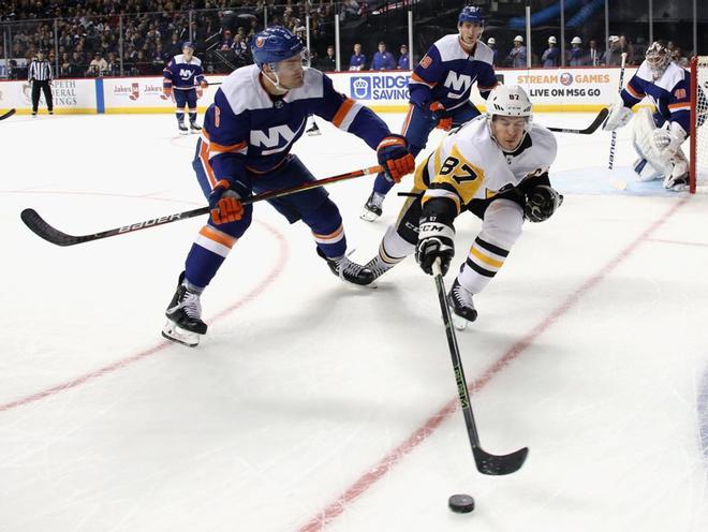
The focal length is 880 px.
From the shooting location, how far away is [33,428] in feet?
7.70

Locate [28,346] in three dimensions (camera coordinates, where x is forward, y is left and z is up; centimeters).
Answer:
(302, 112, -28)

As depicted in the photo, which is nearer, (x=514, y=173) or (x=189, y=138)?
(x=514, y=173)

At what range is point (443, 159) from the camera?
310 centimetres

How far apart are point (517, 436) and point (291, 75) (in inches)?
54.2

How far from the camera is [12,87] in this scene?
1508 cm

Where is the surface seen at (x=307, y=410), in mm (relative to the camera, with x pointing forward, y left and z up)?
(2438, 129, -399)

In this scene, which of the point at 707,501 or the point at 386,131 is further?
the point at 386,131

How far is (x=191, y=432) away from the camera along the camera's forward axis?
2309mm

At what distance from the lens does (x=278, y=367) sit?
2.79 metres

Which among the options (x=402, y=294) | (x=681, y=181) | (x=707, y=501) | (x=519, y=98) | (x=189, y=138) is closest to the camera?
(x=707, y=501)

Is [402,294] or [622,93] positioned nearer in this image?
[402,294]

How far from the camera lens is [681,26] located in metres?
11.2

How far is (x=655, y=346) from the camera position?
2.87m

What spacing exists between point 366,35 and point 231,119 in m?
10.6

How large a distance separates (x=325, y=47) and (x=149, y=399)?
11.5 metres

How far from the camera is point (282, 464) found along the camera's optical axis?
2.10 m

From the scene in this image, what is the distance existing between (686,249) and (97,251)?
9.38 feet

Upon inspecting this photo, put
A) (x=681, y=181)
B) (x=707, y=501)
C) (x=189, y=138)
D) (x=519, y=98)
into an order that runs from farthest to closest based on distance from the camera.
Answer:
(x=189, y=138) → (x=681, y=181) → (x=519, y=98) → (x=707, y=501)

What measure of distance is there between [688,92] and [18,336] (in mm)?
4331

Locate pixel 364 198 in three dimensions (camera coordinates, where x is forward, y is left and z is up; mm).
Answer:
(5824, -67, 443)

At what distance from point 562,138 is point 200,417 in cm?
679

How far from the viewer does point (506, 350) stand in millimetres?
2885
